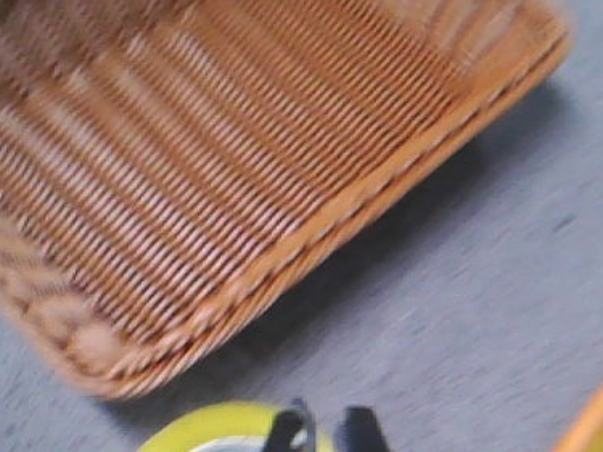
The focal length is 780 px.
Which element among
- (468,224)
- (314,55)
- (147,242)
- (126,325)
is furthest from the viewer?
(314,55)

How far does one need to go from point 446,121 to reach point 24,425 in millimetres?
256

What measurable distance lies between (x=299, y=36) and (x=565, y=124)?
18.1 centimetres

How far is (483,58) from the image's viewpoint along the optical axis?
49.1cm

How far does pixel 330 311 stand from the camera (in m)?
0.422

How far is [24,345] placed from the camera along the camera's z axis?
0.393m

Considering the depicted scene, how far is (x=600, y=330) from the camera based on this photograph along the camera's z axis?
43.1 cm

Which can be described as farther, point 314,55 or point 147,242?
point 314,55

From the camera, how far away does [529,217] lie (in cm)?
46.8

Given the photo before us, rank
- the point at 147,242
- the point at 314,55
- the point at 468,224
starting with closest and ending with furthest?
1. the point at 147,242
2. the point at 468,224
3. the point at 314,55

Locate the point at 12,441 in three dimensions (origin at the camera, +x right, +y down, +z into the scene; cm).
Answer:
(-13.4, 10.0, 36.8)

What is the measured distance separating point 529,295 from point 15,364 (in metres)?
0.275

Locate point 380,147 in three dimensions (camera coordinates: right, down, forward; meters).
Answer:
(0.047, -0.047, 0.468)

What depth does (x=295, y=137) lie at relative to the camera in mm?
467

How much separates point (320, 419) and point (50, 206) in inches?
7.16

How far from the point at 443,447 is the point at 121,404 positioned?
159 millimetres

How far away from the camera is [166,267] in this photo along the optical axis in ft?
1.352

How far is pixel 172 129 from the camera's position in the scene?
0.463m

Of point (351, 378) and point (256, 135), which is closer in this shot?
point (351, 378)

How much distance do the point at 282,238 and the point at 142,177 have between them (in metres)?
0.086

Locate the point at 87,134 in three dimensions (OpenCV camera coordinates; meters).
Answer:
(-0.121, -0.052, 0.453)

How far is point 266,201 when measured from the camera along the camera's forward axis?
1.448 feet
